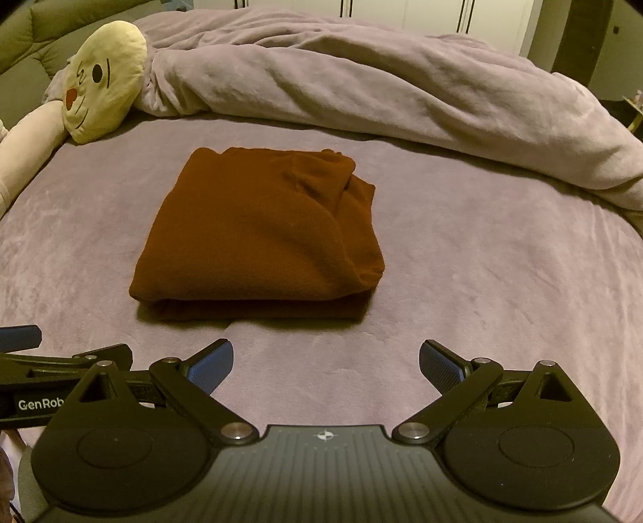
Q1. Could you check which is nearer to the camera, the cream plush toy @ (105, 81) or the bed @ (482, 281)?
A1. bed

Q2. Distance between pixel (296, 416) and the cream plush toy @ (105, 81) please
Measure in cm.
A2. 66.4

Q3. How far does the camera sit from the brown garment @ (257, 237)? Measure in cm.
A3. 25.0

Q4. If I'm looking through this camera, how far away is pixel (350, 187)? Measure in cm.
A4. 31.9

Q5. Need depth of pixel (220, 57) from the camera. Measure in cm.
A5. 43.9

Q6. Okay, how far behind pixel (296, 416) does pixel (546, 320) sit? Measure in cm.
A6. 4.6

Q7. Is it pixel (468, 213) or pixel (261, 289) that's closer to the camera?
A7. pixel (261, 289)

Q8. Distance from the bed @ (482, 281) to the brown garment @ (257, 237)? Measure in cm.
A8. 23.1

